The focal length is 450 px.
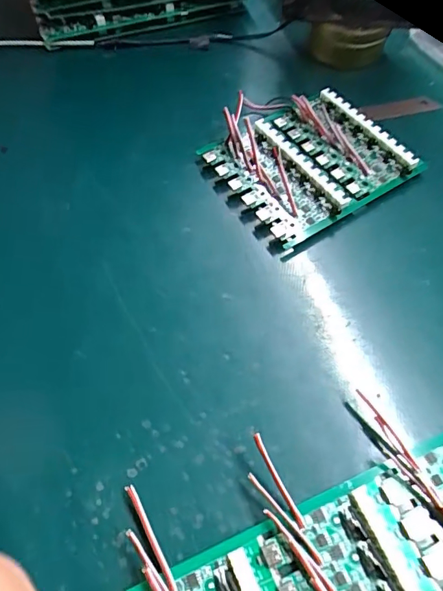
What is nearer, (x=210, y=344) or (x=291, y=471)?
(x=291, y=471)

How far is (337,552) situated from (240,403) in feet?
0.265

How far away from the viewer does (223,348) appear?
0.831ft

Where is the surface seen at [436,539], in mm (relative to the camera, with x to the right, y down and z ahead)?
(98, 111, 202)

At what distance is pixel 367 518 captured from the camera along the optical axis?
0.670 ft

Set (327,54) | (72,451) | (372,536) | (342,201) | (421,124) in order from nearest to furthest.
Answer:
(372,536)
(72,451)
(342,201)
(421,124)
(327,54)

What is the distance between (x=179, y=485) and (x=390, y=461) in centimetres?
10.5

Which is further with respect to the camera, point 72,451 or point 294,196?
point 294,196

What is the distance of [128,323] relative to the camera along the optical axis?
0.864ft

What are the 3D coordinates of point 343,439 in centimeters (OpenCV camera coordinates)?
(6.3, 7.4, 22.8)

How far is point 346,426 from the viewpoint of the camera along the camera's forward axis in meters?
0.231

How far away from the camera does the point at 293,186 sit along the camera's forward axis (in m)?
0.297

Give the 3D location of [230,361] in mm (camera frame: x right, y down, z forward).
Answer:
(5, 37, 249)

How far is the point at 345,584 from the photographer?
0.639 feet

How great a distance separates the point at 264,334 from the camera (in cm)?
25.7

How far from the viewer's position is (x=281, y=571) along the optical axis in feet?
0.650

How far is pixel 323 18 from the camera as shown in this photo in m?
0.347

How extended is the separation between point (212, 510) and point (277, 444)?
45mm

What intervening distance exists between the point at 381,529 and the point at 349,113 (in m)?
0.270

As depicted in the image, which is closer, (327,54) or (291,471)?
(291,471)

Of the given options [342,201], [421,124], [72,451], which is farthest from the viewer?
[421,124]

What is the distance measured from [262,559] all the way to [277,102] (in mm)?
302

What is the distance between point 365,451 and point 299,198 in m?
0.160
